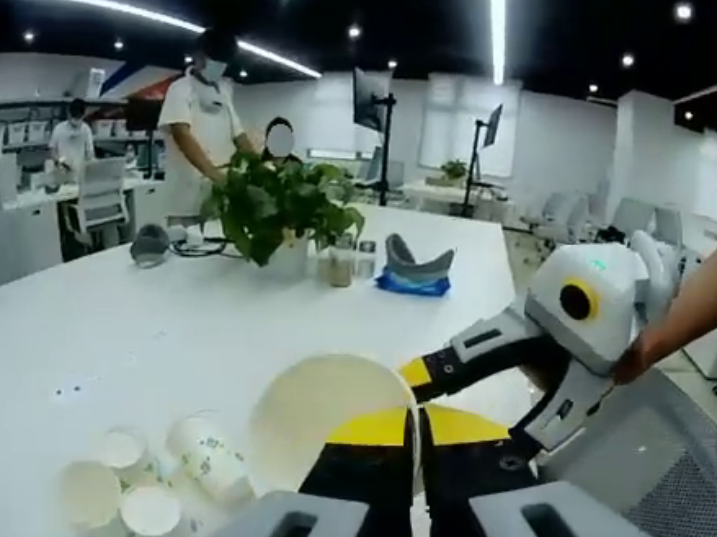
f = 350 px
The camera is separated from the potted plant at pixel (273, 204) by 2 feet.
Pixel (175, 54) sits 15 feet from the camera.
Measured from the camera, pixel (172, 183) is 4 feet away.
When pixel (562, 314) and pixel (435, 119) are compared by distance to the camera, the closer is pixel (562, 314).
In this image, the depth of pixel (273, 85) is roughly 20 feet.
